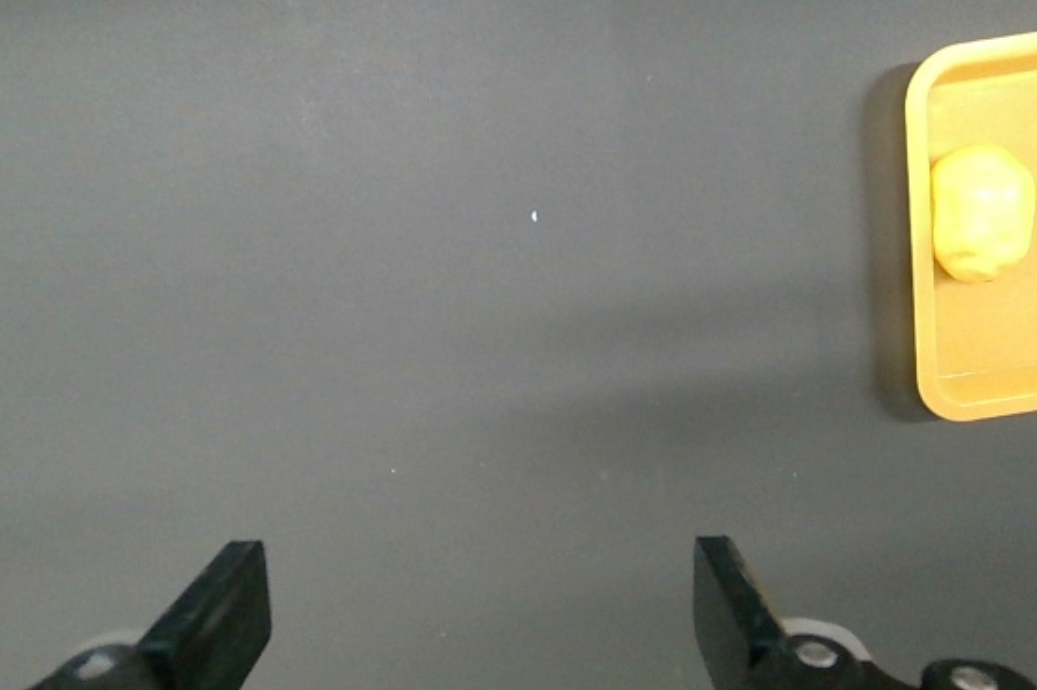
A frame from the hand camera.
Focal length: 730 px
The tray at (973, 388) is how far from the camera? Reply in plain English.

21.1 in.

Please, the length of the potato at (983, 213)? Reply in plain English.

Estimated 3.5 in.

